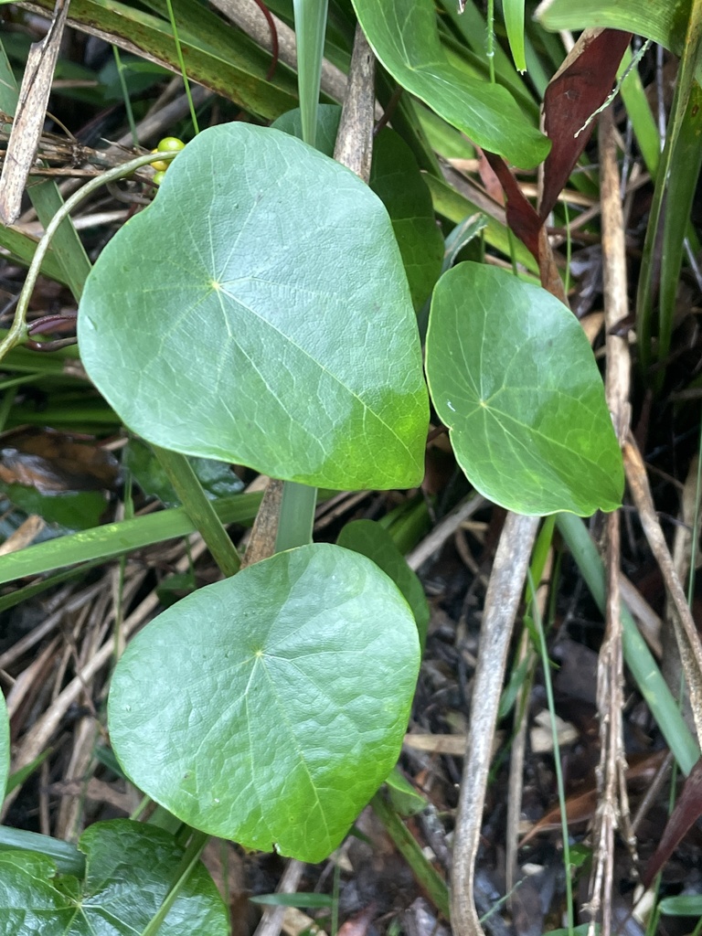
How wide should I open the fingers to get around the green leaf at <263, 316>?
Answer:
Something like 90 millimetres.
